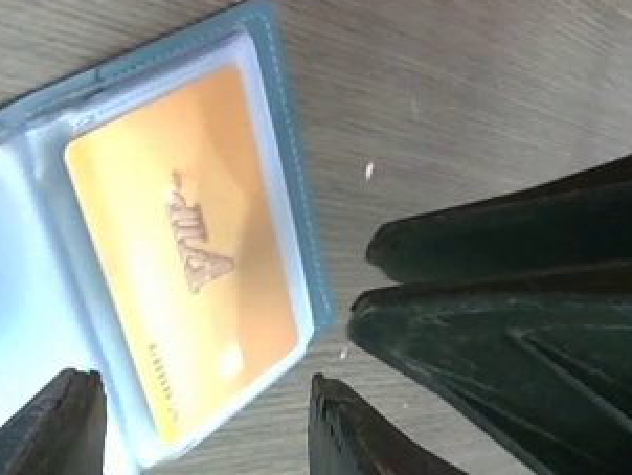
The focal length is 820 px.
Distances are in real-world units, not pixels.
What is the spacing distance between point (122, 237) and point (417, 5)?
0.459 ft

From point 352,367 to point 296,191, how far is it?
2.97 inches

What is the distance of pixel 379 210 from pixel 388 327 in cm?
9.8

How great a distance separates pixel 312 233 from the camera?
0.256 meters

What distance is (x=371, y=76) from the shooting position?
0.266m

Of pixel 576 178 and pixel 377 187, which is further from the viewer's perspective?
pixel 377 187

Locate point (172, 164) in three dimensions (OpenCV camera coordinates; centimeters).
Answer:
(-3.4, -1.7, 19.6)

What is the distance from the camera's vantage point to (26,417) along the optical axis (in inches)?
4.42

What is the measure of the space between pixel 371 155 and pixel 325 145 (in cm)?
2.3

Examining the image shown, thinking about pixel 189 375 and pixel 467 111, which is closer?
pixel 189 375

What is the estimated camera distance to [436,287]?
0.189 metres

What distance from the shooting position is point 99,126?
17.9cm

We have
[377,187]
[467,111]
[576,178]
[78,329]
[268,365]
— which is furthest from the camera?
[467,111]

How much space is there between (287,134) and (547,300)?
9.3 centimetres

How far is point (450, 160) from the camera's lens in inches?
12.17

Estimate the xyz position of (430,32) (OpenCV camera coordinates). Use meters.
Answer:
(0.037, -0.068, 0.286)

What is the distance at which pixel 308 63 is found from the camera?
24.3cm

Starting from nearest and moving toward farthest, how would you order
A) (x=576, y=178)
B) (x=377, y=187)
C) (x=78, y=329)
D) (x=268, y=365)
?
(x=78, y=329), (x=576, y=178), (x=268, y=365), (x=377, y=187)

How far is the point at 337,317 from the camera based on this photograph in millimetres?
275

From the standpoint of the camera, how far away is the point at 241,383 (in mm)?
227

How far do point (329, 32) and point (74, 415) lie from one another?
16.3 centimetres

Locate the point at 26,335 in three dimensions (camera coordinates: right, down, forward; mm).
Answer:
(-63, 21, 173)
